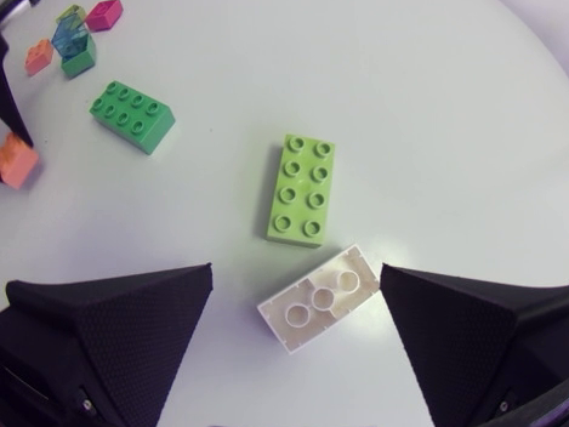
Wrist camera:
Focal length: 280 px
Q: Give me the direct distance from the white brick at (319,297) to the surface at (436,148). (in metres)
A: 0.148
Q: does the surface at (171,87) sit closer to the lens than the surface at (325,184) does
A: No
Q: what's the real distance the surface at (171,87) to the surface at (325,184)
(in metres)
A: 0.140
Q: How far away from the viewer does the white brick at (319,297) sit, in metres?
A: 0.139
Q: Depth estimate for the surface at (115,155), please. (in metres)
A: 0.169
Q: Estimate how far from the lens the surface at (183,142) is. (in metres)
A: 0.175
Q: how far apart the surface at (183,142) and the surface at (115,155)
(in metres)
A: 0.054
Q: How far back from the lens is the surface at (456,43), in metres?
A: 0.231
